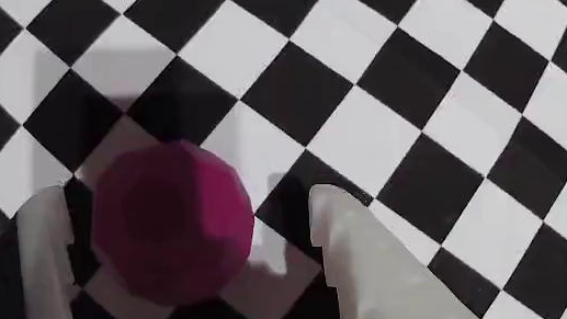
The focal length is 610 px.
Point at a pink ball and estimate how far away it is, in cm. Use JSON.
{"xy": [173, 219], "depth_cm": 11.2}
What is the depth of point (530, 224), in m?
0.134
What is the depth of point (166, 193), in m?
0.114
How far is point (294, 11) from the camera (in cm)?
15.6
